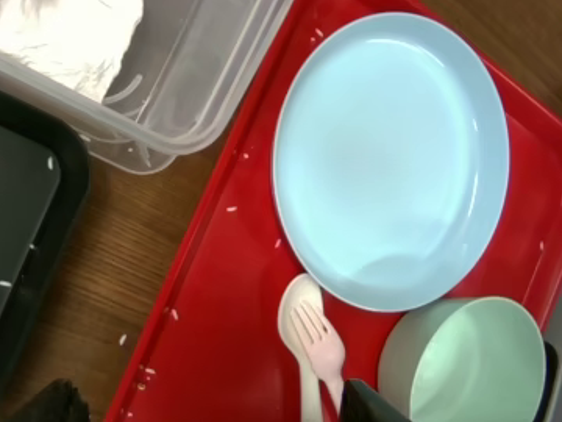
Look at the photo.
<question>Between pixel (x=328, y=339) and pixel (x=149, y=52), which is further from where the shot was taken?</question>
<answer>Pixel (x=328, y=339) is the farther one.</answer>
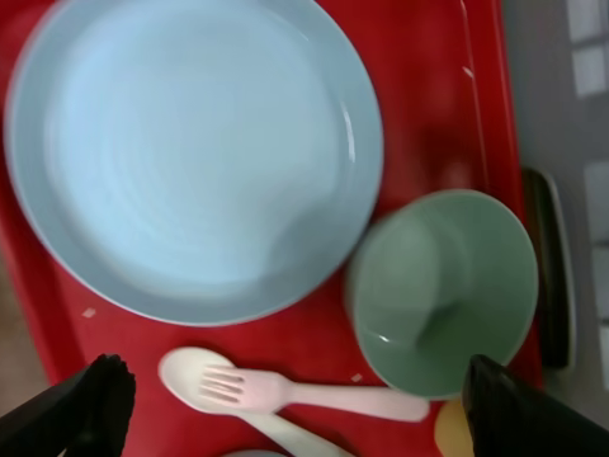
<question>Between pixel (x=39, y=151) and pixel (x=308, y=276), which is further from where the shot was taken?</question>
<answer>Pixel (x=308, y=276) is the farther one.</answer>
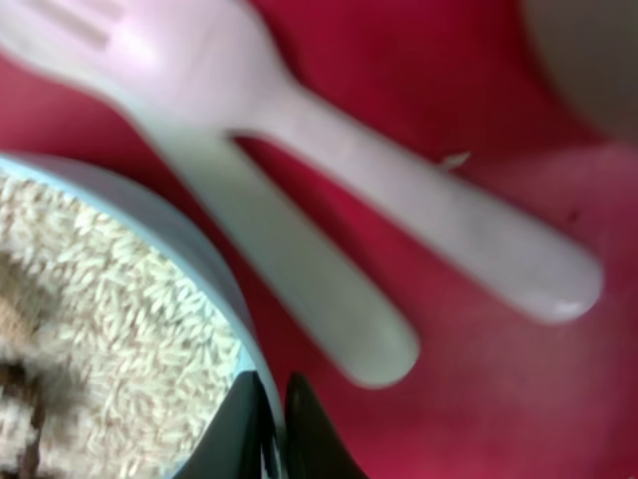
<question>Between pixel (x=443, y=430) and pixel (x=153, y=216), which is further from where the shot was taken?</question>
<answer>Pixel (x=443, y=430) is the farther one.</answer>
